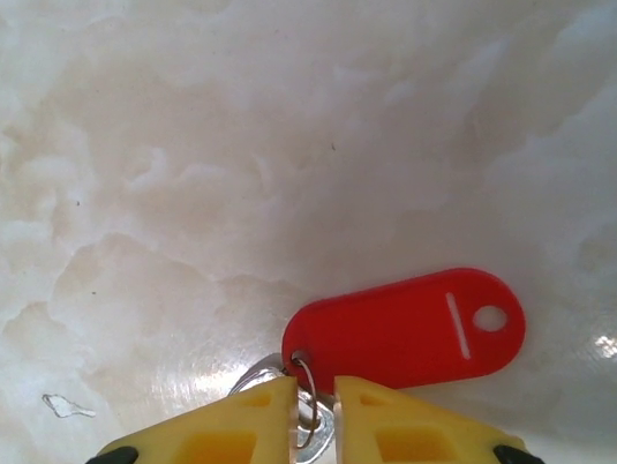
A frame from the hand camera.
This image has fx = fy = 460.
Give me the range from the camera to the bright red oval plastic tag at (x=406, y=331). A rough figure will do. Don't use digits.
Nine centimetres
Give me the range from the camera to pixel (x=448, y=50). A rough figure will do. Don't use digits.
Eight centimetres
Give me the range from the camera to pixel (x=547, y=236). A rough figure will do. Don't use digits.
Eight centimetres
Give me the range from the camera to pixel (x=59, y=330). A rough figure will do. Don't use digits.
Twelve centimetres
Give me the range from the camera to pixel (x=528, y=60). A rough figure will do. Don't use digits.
Seven centimetres
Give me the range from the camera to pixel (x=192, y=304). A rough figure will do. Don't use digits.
Eleven centimetres
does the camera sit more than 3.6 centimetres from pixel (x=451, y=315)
Yep
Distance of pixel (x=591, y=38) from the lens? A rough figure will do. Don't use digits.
Seven centimetres
